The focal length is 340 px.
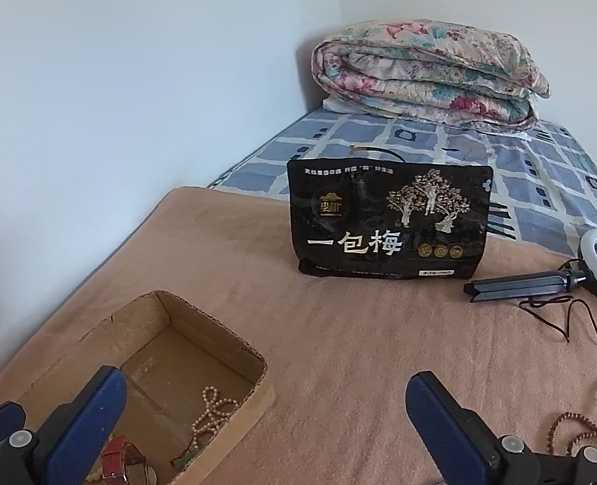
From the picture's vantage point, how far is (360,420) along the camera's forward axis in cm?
27.0

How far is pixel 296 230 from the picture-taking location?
39.6 cm

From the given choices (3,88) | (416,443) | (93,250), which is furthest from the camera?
(93,250)

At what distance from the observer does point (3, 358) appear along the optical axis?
32.1 centimetres

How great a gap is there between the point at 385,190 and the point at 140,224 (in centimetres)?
42.0

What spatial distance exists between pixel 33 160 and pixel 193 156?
1.124 ft

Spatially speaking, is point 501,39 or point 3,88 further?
point 501,39

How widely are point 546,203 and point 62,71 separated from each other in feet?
2.936

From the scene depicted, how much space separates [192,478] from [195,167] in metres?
0.584

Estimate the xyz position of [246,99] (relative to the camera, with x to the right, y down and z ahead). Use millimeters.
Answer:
(-119, -355, 774)

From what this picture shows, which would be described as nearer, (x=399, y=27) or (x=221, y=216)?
(x=221, y=216)

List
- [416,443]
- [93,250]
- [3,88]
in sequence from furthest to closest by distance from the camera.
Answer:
1. [93,250]
2. [3,88]
3. [416,443]

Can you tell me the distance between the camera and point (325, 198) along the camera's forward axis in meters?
0.379

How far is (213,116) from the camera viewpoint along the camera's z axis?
679mm

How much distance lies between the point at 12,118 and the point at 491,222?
0.745m

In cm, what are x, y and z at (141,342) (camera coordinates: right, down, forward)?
(-17.3, 11.0, 33.4)

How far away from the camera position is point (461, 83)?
2.754 feet

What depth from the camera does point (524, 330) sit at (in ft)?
1.074

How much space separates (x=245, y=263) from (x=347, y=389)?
228 mm

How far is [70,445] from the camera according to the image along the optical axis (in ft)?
0.194

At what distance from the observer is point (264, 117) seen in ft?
2.840

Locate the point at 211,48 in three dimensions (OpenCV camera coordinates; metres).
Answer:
(-0.172, -0.420, 0.618)

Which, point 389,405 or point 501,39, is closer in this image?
point 389,405
